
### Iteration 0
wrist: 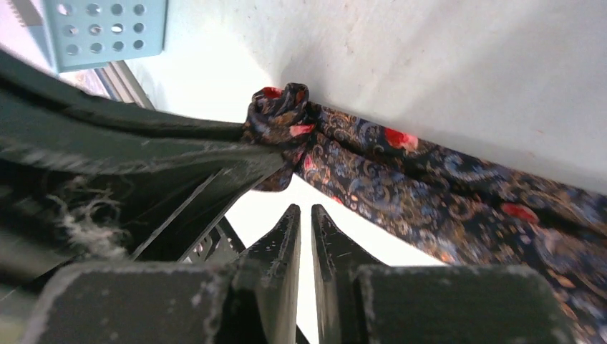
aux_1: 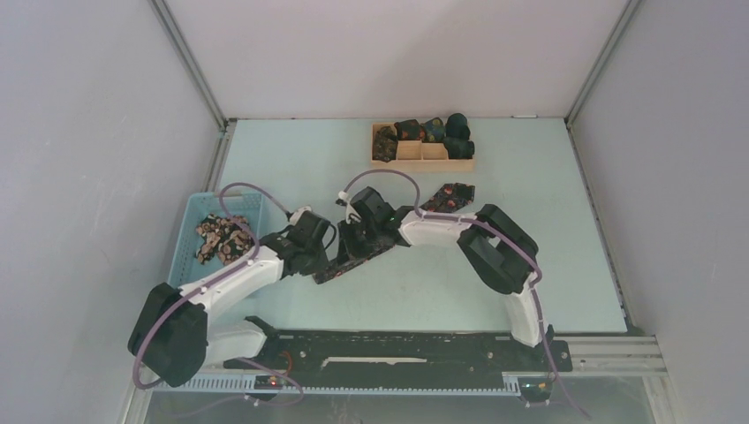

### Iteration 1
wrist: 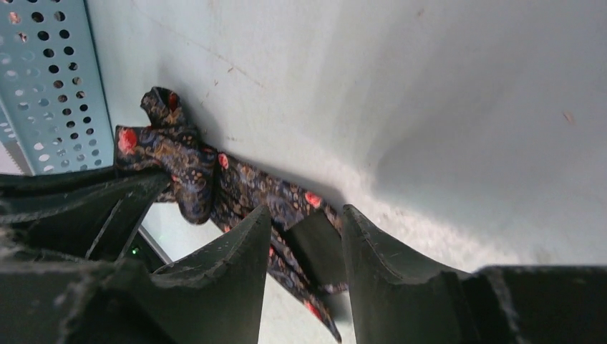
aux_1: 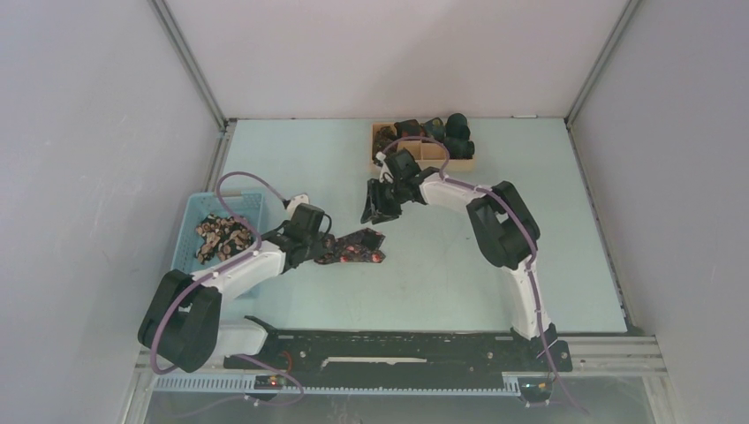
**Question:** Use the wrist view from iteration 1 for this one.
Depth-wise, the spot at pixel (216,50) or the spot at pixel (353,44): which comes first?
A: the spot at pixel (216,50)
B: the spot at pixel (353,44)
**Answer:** B

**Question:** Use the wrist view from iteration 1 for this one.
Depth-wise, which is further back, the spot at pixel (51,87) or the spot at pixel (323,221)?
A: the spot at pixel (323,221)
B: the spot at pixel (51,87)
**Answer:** B

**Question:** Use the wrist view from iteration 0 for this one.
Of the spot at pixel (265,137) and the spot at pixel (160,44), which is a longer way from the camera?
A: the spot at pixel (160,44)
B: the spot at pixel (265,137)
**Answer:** A

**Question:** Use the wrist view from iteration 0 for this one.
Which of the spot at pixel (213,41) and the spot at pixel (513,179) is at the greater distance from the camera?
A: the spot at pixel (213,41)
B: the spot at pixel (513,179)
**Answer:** A

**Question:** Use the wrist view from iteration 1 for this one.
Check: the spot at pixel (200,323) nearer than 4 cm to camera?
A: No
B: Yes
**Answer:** A

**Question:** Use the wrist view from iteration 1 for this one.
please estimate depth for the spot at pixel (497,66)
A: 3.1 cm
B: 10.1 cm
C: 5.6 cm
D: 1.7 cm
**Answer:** B

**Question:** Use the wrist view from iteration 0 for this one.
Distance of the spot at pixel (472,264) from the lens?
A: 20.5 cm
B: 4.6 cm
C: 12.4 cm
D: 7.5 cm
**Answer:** C

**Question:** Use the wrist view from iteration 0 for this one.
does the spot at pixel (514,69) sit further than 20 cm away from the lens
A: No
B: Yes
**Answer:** A

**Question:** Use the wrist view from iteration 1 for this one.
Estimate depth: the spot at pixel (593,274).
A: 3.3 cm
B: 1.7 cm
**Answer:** A

